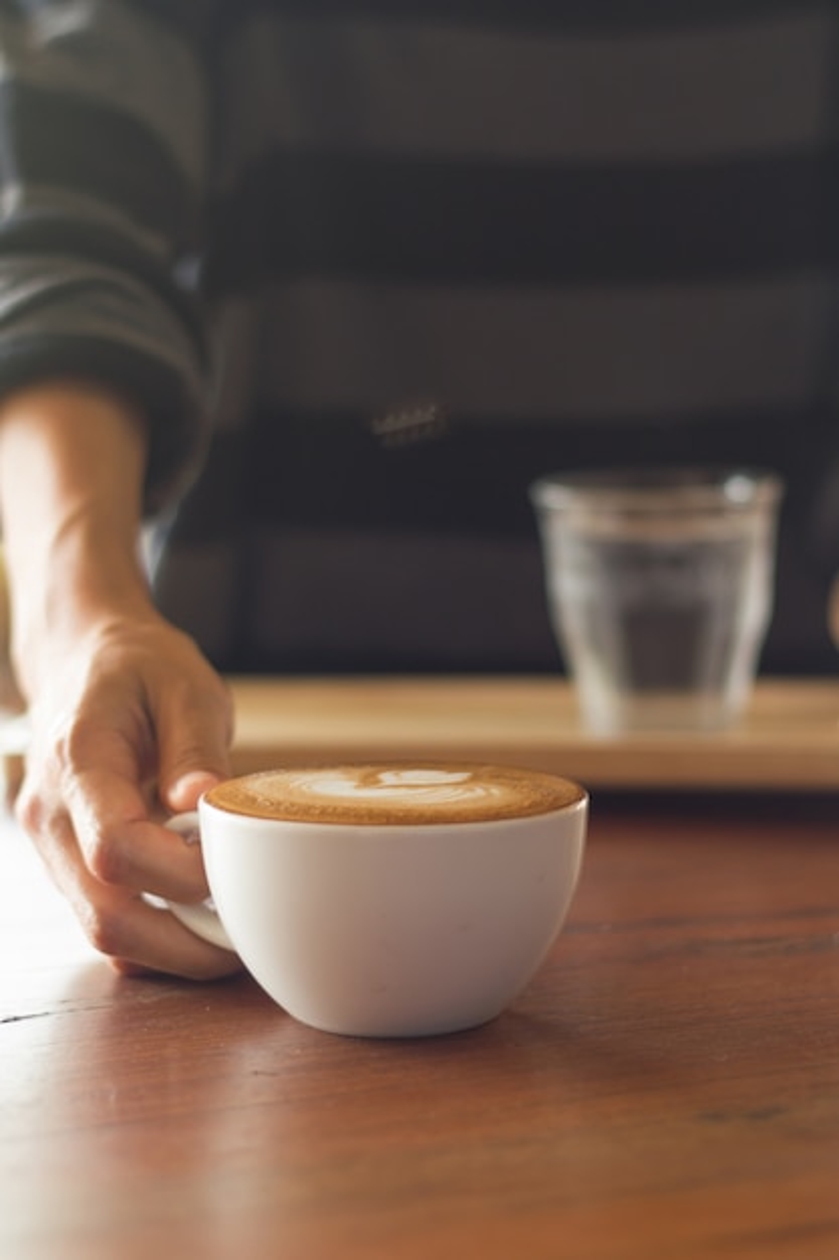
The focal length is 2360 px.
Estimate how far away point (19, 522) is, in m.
0.926
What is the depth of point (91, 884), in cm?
72.3
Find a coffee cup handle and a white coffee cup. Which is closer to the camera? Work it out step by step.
Coffee cup handle: pixel (196, 910), depth ≈ 70.3 cm
White coffee cup: pixel (389, 888), depth ≈ 62.5 cm
Depths: 62.5 < 70.3
Answer: white coffee cup
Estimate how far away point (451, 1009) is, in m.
0.648
